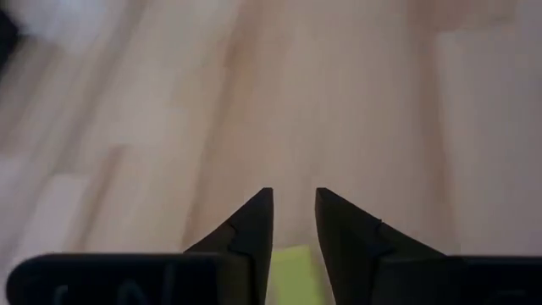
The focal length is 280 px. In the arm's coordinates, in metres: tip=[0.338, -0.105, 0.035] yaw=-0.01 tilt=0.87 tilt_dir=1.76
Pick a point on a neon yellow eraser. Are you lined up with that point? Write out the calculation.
Neon yellow eraser: pixel (293, 275)
Where the gripper would land if it went straight down: (310, 228)
Error right in the picture ≈ -0.010 m
Error up in the picture ≈ -0.023 m
Picture right, in the arm's axes = (cos(yaw), sin(yaw)) = (cos(-0.01), sin(-0.01)) = (1.000, -0.010)
Picture up, in the arm's axes = (-sin(yaw), cos(yaw)) = (0.010, 1.000)
Move = error right × picture right + error up × picture up = -0.010 × (1.000, -0.010) + (-0.023) × (0.010, 1.000) = (-0.010, -0.023) m
New position = tip + move = (0.338, -0.105) + (-0.010, -0.023) = (0.328, -0.128) m
Length of the move = √((-0.010)² + (-0.023)²) = 0.025 m
Lined up (within 0.02 m)? 0.025 ≥ 0.02, so no
